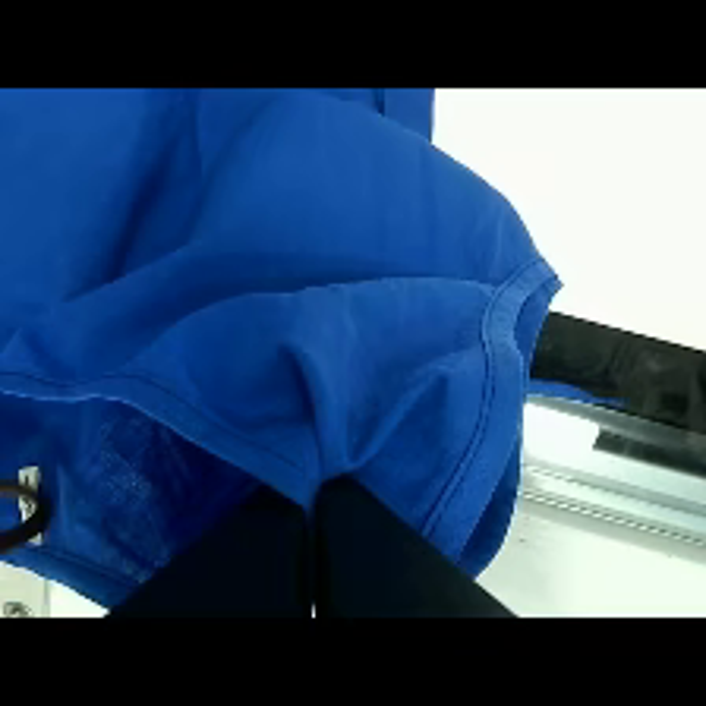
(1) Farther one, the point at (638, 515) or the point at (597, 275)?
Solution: Looks like the point at (638, 515).
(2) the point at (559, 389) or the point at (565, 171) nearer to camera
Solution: It looks like the point at (565, 171) is nearer.
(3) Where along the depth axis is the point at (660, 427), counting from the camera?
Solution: Around 34.8 centimeters.
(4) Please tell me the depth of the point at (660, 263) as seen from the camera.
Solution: I'd estimate 30.7 centimeters.
